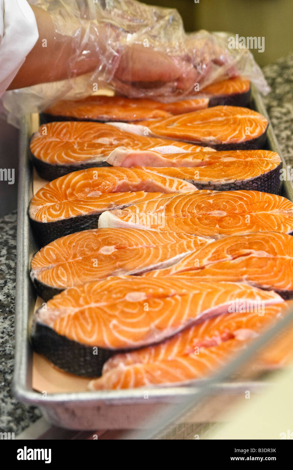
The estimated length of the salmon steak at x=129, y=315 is 0.195 meters.
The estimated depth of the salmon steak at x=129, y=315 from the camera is 0.552 meters.
